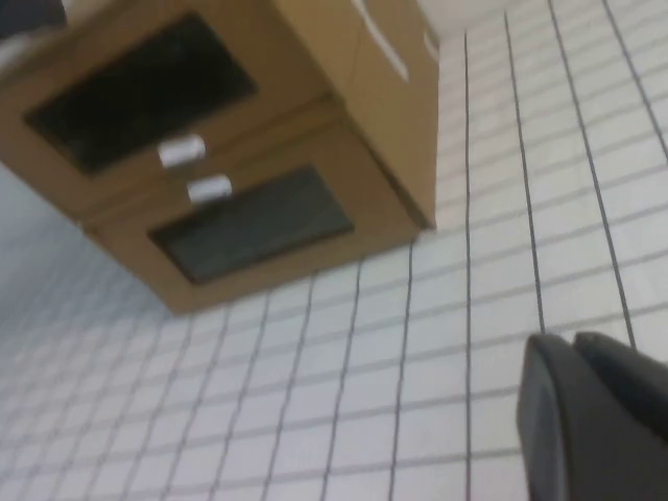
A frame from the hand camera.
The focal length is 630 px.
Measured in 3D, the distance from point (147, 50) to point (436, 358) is 0.281 meters.
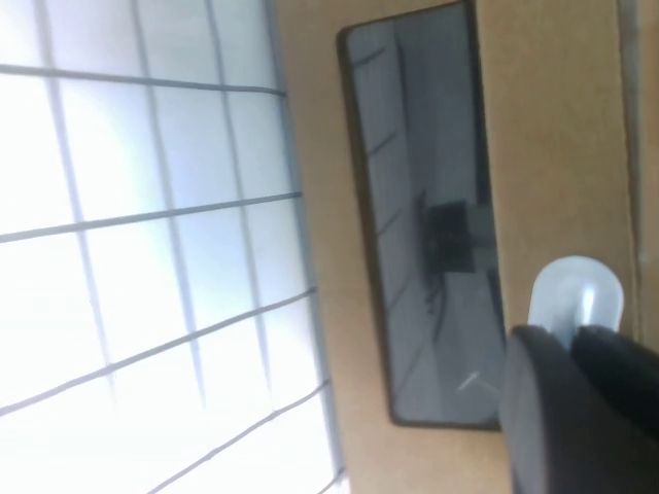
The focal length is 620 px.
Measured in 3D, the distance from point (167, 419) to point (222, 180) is 0.100 meters.
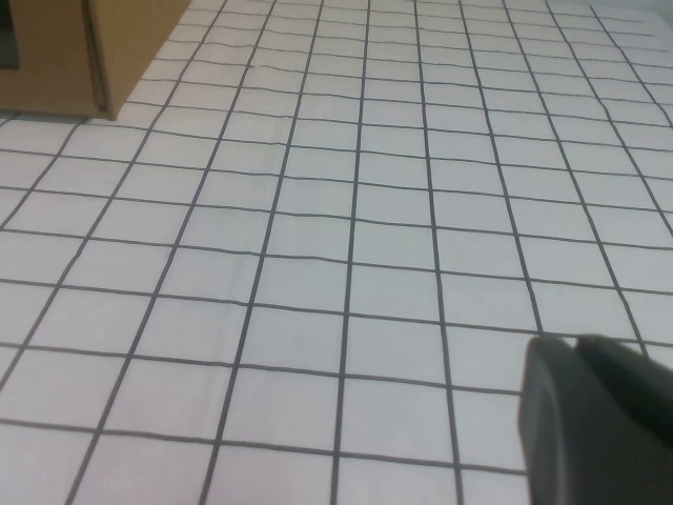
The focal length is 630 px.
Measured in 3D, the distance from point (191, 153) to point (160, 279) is 0.123 meters.
